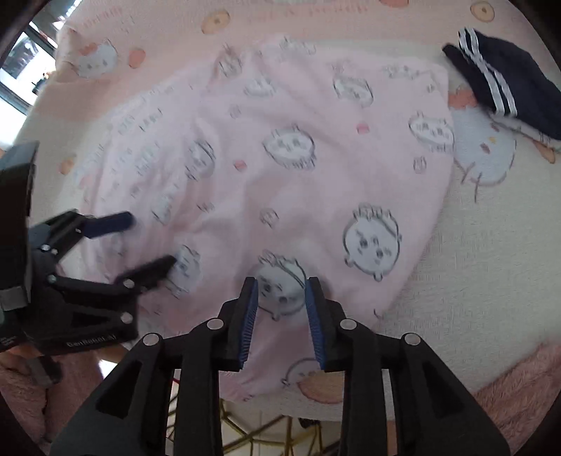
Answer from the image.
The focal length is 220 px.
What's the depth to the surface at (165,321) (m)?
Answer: 0.14 metres.
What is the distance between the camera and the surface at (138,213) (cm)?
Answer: 15 centimetres.
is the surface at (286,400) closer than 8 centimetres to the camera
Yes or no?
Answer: No.
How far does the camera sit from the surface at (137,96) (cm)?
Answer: 20 centimetres.
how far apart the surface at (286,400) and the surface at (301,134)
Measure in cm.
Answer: 18 centimetres.
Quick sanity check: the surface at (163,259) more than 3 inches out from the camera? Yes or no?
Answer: Yes.
